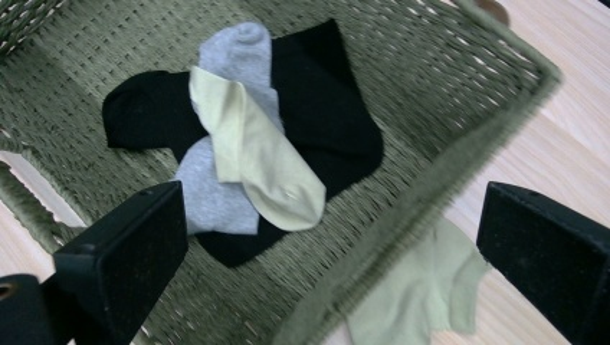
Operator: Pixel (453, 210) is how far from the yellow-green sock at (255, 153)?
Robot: approximately 18.1 cm
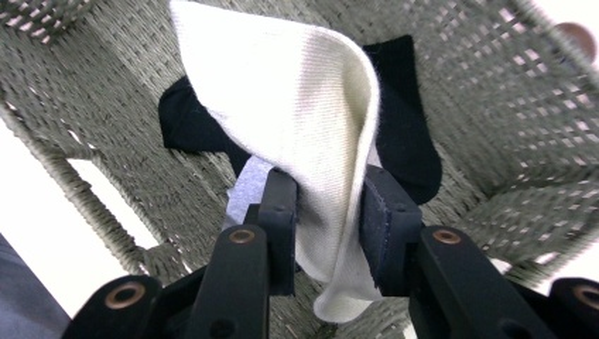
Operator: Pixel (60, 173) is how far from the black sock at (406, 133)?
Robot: approximately 25.2 cm
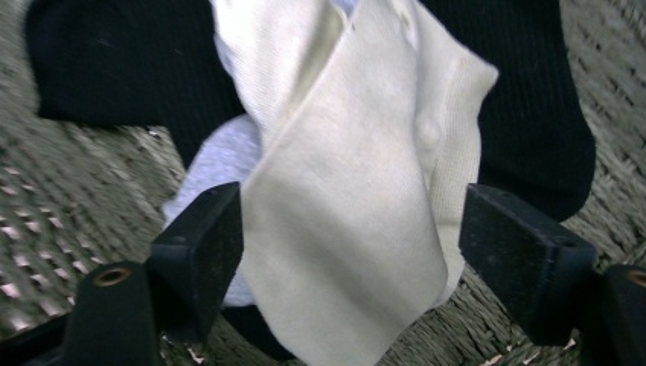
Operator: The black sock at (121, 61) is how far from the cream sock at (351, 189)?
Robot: approximately 11.8 cm
